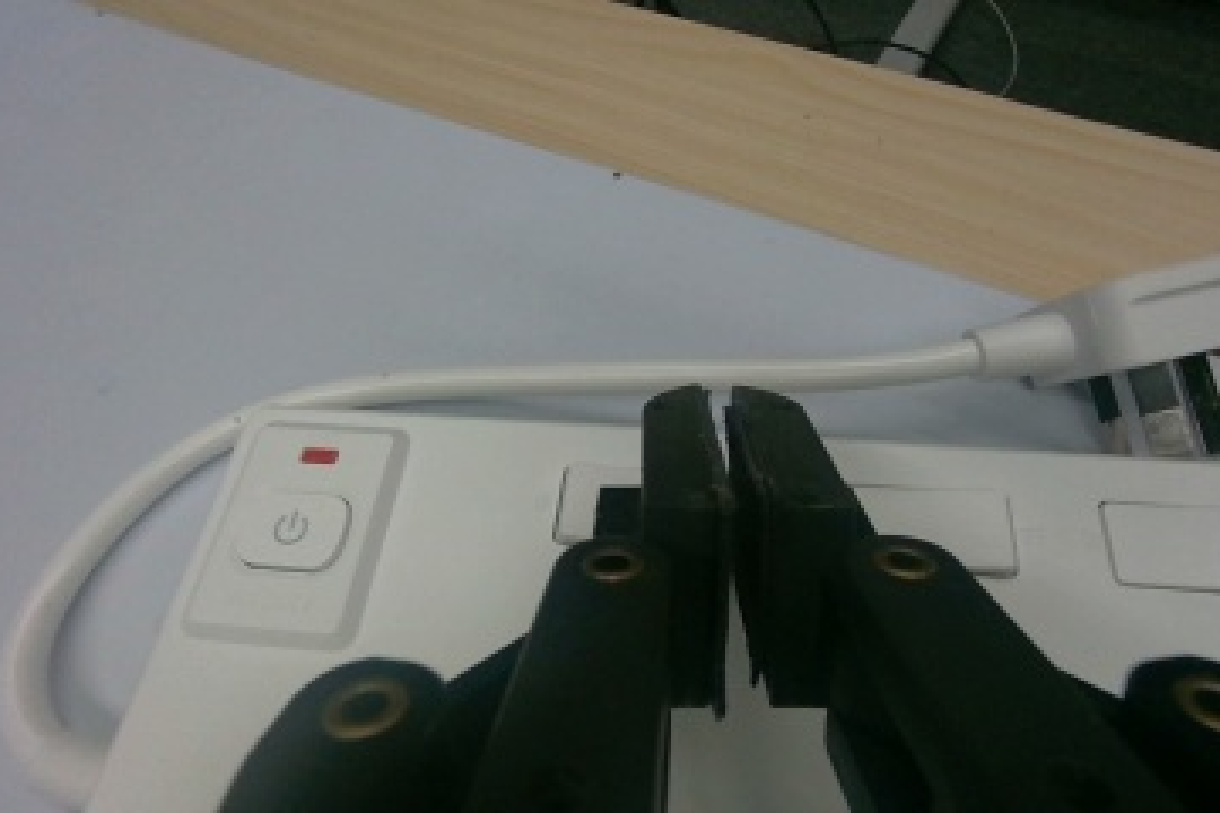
Roughly how long would you say the power button at column 286, row 523 is? At its longest, the power button at column 286, row 523 measures roughly 2.0 centimetres.
how far away is the small red light at column 316, row 455 from the camera in this shot The small red light at column 316, row 455 sits 12.9 centimetres from the camera.
Could you tell me the width of the power button at column 286, row 523? Measured across, the power button at column 286, row 523 comes to 1.3 centimetres.
